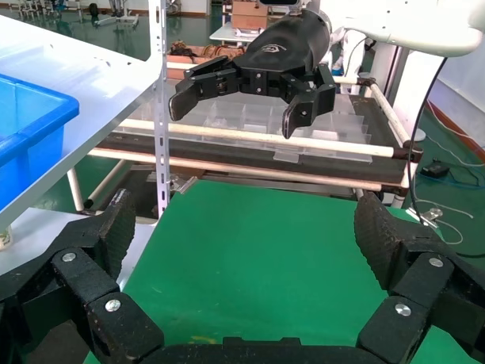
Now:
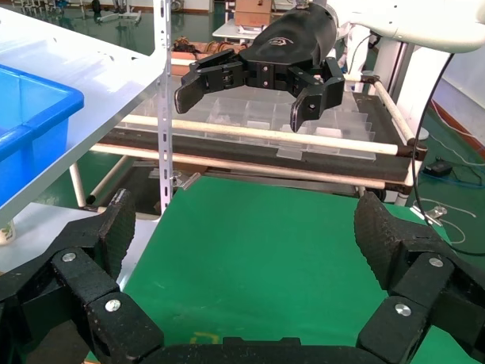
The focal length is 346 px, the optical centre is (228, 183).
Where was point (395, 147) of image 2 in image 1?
[390, 150]
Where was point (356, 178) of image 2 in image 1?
[352, 181]
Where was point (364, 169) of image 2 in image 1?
[361, 171]
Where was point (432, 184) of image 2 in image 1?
[429, 185]
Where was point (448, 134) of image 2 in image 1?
[445, 135]
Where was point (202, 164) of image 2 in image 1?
[199, 168]
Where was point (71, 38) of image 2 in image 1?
[68, 44]
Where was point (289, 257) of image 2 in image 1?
[286, 260]
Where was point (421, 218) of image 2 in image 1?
[417, 220]
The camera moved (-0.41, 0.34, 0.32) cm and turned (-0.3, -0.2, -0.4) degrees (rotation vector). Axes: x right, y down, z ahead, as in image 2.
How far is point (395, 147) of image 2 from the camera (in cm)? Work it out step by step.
Same point in image 1: (390, 150)
Lens distortion: small
With the camera's turn undone = (390, 150) rotated by (0.3, 0.2, 0.4) degrees = (392, 149)
Disparity in x = 392 - 395 = -3 px, too small to triangulate
Estimated depth ≈ 89.9 cm
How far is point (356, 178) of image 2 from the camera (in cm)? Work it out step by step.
Same point in image 1: (352, 181)
Lens distortion: small
With the camera's turn undone = (352, 181) rotated by (0.3, 0.2, 0.4) degrees = (353, 180)
Disparity in x = 353 - 356 = -3 px, too small to triangulate
Estimated depth ≈ 96.6 cm
